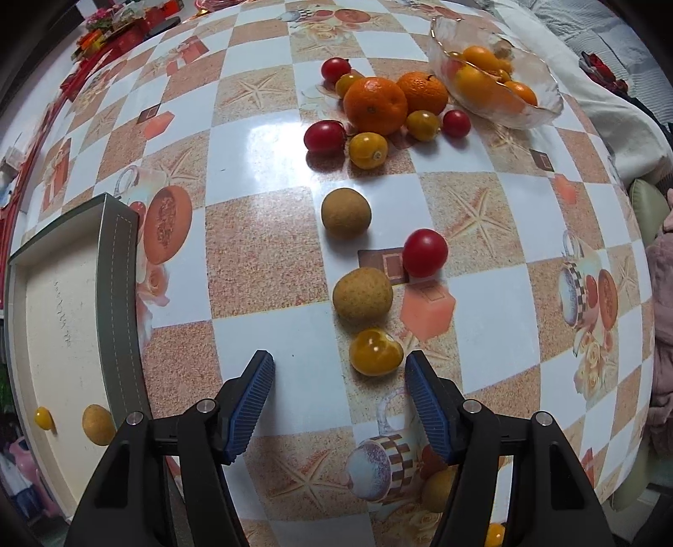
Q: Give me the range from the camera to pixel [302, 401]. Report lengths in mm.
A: 122 millimetres
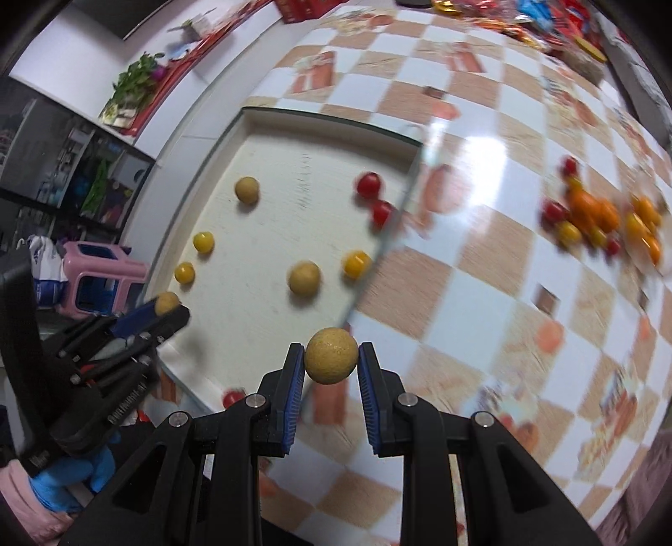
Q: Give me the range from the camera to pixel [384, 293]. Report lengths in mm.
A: 207 millimetres
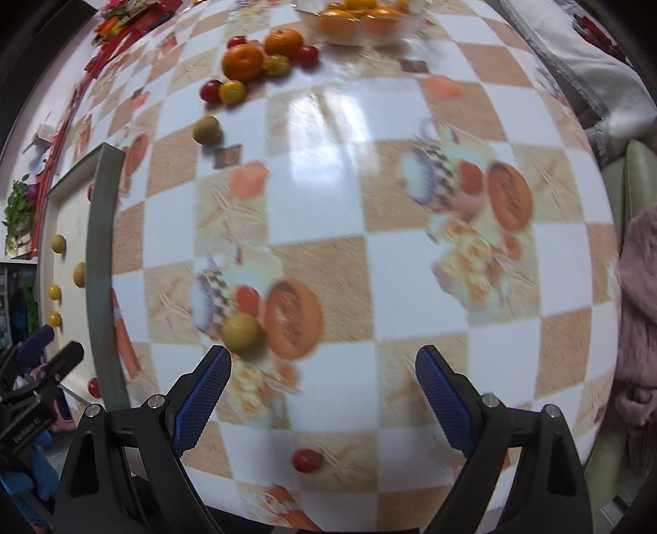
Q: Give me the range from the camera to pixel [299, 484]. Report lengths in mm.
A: 158 millimetres
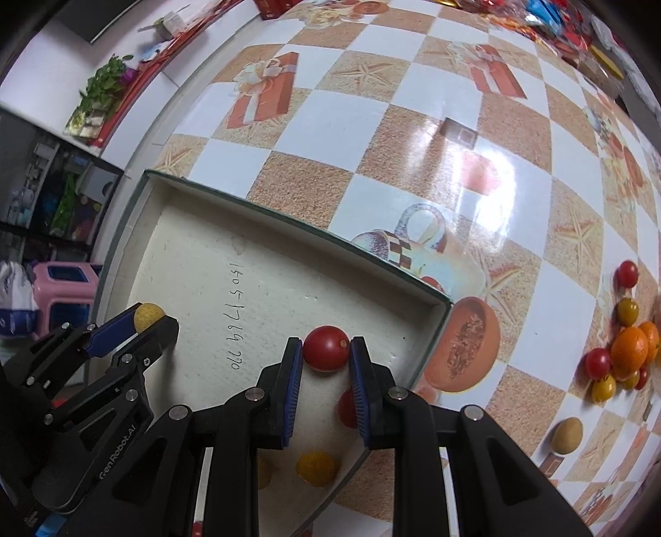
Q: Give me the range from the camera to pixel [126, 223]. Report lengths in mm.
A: 142 millimetres
